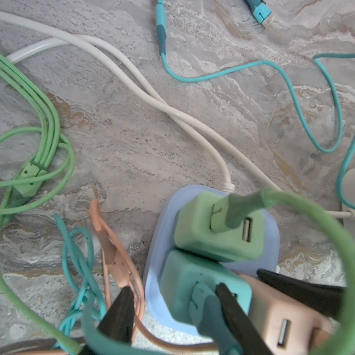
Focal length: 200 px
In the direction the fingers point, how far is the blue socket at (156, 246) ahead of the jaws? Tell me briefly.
Roughly 42 millimetres ahead of the tips.
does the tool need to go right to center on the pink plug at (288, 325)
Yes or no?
yes
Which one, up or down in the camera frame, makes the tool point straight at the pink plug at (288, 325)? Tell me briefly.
That's a move down.
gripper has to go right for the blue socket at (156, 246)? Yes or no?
no
